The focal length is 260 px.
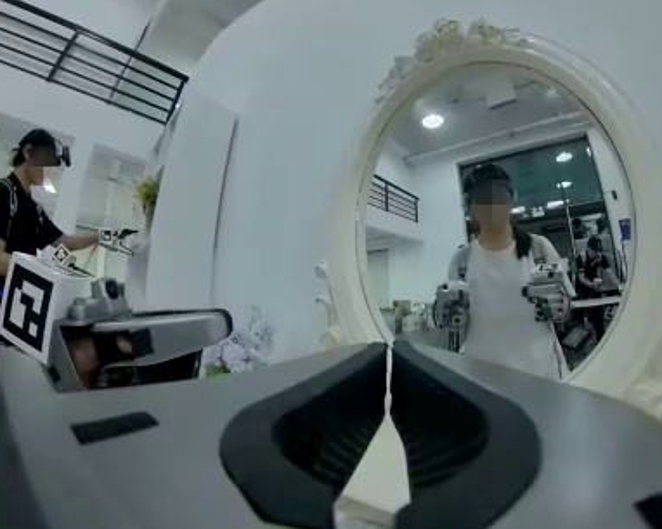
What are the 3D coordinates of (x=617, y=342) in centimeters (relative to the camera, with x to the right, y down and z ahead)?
(31.8, 11.2, 19.1)

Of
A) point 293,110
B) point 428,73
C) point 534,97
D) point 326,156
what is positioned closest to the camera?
point 534,97

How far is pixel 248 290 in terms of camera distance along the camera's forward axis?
2.630ft

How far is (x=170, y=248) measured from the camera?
92.3cm

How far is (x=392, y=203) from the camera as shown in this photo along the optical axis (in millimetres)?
495

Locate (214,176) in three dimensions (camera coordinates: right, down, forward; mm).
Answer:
(-493, -343, 1036)

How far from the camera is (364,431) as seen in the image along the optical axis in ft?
0.326

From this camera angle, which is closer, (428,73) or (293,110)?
(428,73)

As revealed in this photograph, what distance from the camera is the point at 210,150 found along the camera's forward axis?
3.363ft

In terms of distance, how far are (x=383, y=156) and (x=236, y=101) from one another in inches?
40.85

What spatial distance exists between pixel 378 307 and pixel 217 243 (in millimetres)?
764

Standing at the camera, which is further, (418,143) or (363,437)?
(418,143)

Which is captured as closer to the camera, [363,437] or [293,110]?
[363,437]

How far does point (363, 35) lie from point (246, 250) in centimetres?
71.2

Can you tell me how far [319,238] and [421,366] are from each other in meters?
0.502

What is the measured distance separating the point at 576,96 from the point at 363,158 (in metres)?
0.392

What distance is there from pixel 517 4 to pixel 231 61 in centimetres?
178.2

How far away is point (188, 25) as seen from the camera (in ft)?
10.217

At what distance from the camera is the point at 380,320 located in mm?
481

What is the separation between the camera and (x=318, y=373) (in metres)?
0.088

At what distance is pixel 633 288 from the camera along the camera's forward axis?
183mm

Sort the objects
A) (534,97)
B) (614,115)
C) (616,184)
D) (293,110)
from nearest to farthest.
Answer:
(614,115) < (616,184) < (534,97) < (293,110)

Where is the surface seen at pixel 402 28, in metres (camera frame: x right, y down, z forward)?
(0.138, -0.542, 0.439)
